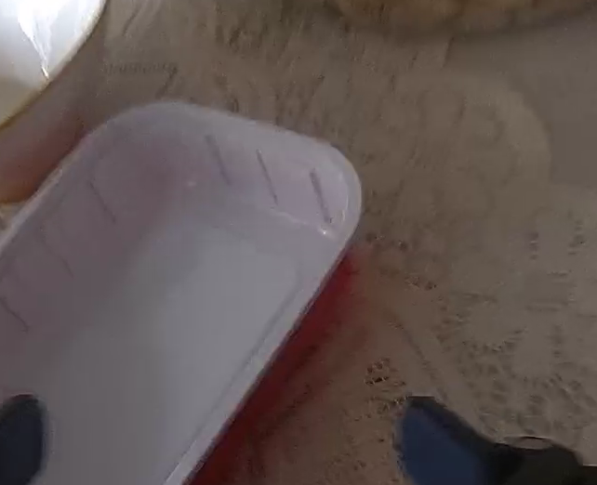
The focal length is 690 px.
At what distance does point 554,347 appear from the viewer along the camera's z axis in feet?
0.675

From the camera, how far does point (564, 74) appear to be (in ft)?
0.876

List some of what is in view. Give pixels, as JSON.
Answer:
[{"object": "lace-covered desk", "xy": [537, 267]}]

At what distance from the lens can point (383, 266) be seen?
23.5cm

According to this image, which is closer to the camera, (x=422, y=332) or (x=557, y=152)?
(x=422, y=332)

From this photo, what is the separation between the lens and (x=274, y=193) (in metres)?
0.252

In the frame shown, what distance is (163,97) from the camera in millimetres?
312

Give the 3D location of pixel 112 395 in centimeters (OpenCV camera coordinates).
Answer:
(-6.3, 5.3, 22.9)

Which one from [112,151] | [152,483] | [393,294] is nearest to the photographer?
[152,483]

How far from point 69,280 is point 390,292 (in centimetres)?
11.9

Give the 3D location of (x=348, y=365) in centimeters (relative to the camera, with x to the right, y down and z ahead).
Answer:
(1.6, 3.9, 21.7)

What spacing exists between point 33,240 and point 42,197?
1.6 cm

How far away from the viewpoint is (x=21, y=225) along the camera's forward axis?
232 mm

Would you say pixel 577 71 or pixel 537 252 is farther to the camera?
pixel 577 71

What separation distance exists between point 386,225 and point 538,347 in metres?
0.070

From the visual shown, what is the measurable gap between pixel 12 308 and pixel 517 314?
0.571 feet

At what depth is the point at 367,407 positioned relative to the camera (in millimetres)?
207

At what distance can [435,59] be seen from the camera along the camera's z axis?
287 millimetres
